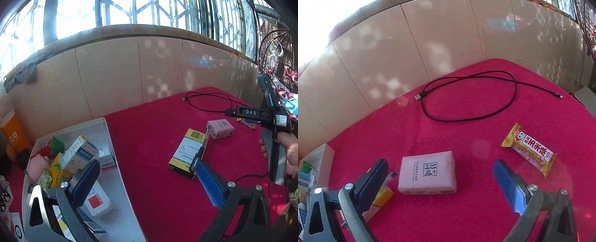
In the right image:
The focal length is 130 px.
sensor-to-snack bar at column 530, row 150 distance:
132 mm
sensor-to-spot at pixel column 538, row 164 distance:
126 mm
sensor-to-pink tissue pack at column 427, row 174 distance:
142 mm
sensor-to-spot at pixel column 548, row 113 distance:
181 mm
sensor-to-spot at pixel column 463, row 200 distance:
135 mm
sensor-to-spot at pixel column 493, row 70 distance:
321 mm
